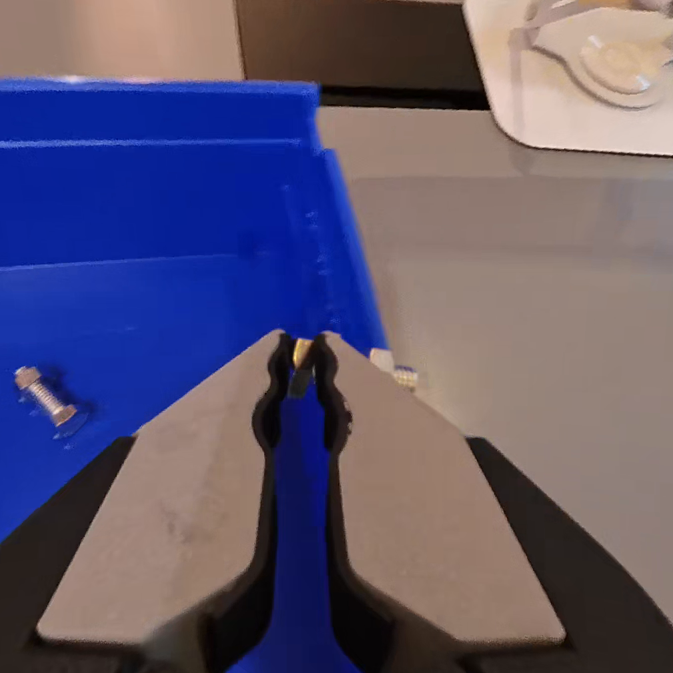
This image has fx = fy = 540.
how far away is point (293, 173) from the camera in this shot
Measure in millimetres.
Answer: Roughly 268 millimetres.
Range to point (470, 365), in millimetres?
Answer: That's 315 millimetres.
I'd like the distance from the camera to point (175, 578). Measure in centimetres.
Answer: Roughly 6.7 centimetres from the viewpoint.
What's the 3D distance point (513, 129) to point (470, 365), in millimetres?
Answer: Straight line: 194 millimetres.
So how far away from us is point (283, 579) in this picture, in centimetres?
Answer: 23.8 centimetres.
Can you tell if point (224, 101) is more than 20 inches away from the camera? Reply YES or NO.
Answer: NO
